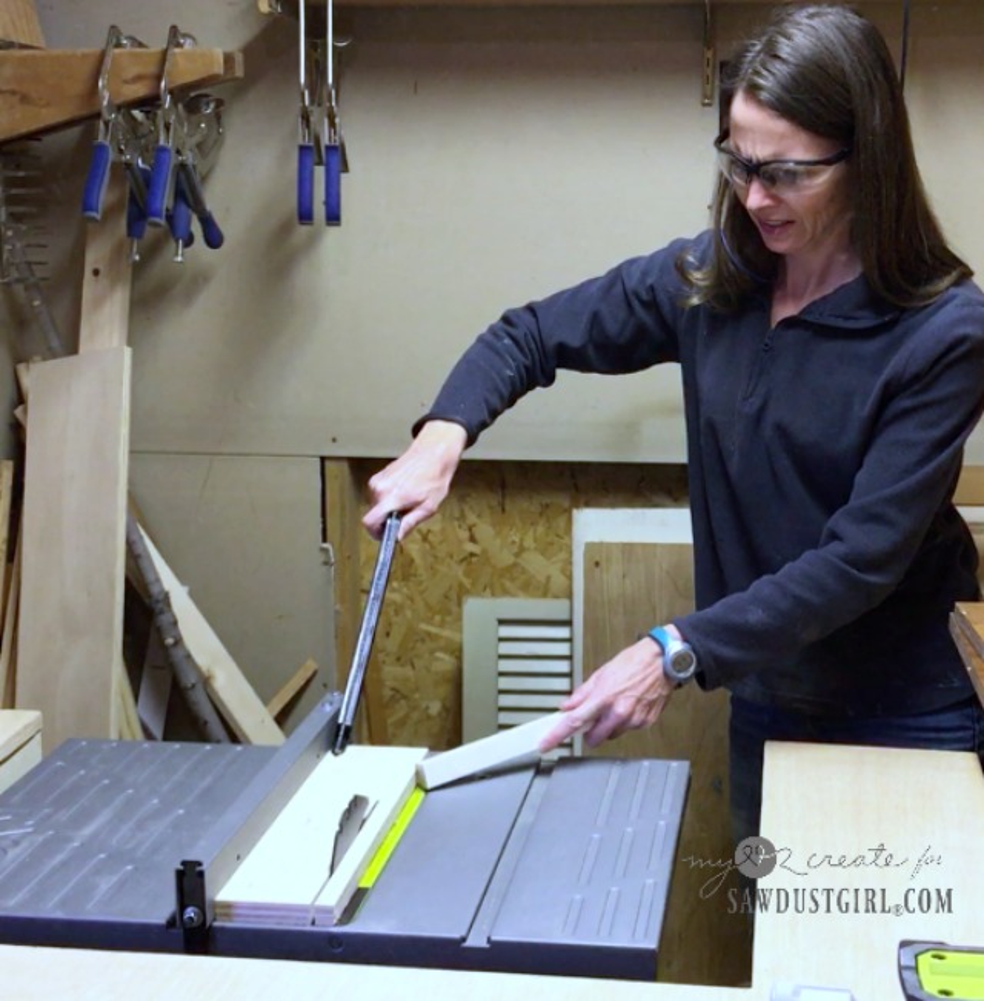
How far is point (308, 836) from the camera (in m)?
1.14
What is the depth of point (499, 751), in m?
1.29
